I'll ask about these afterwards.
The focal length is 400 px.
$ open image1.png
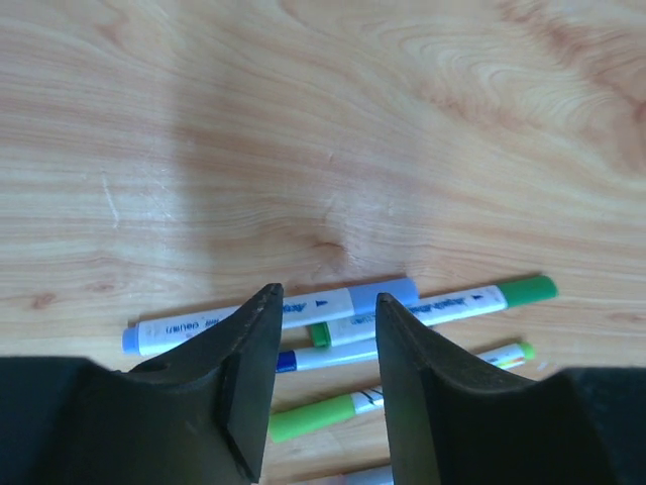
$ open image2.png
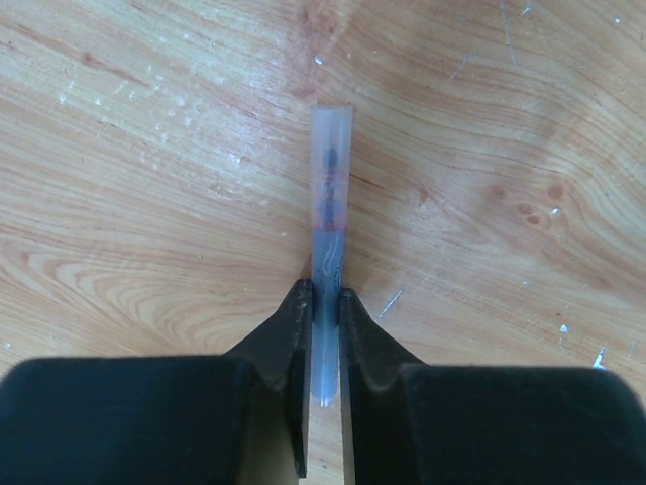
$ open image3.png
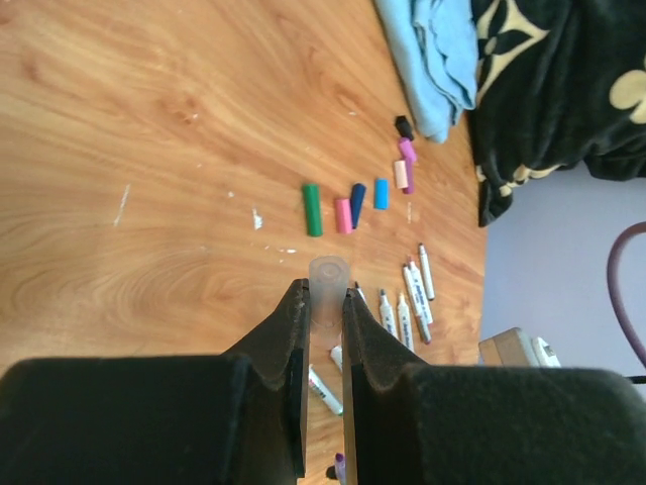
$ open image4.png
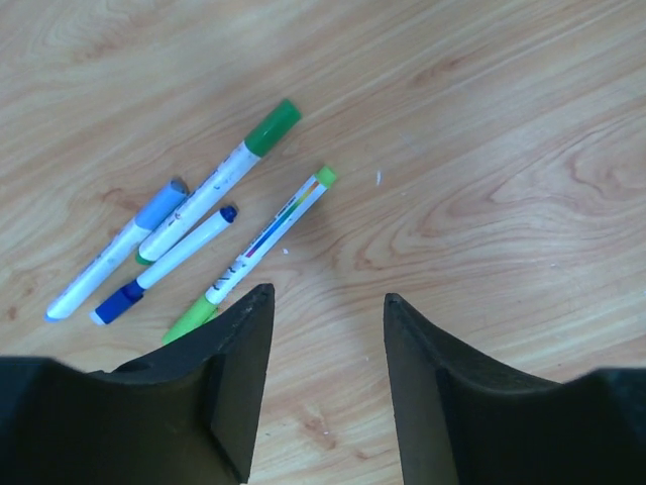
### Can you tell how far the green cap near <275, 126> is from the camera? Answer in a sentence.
Seen from the camera, the green cap near <275, 126> lies at a depth of 194 mm.

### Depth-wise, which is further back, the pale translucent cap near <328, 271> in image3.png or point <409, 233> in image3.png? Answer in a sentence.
From the camera's viewpoint, the farther of the pale translucent cap near <328, 271> in image3.png and point <409, 233> in image3.png is point <409, 233> in image3.png.

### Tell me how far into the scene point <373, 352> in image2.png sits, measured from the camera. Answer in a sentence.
Point <373, 352> in image2.png lies at roughly 85 mm from the camera.

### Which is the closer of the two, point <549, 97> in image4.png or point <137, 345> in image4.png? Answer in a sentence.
Of point <137, 345> in image4.png and point <549, 97> in image4.png, the one nearer the lens is point <549, 97> in image4.png.

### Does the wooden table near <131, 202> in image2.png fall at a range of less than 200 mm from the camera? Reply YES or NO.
YES

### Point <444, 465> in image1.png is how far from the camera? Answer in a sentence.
Looking through the camera, point <444, 465> in image1.png is about 62 mm away.

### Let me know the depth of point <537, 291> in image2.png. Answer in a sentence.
Point <537, 291> in image2.png appears at a camera distance of 147 mm.

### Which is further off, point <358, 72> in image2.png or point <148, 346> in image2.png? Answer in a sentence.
Between point <358, 72> in image2.png and point <148, 346> in image2.png, the one lying at greater depth is point <148, 346> in image2.png.

